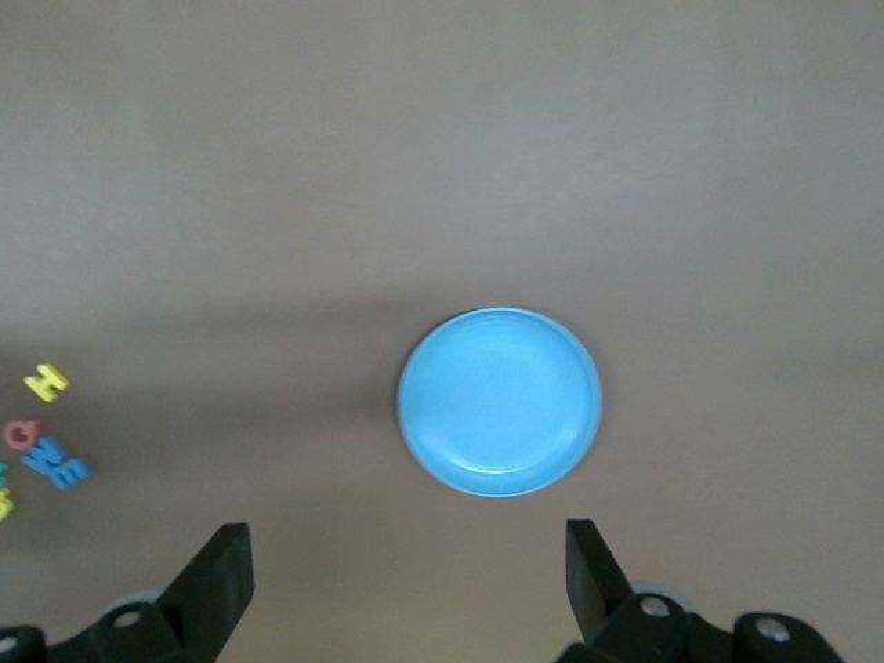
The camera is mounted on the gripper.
Input: Does aligning the hand with the blue plate at (499,401) involve moving right? (Y/N)
Output: Y
Input: how much further does the gripper need to advance to be level with the blue plate at (499,401)
Roughly is fine. Reply in plain English.
Output: Depth-wise, along the approach, the blue plate at (499,401) lies in front of the fingers by 379 mm.
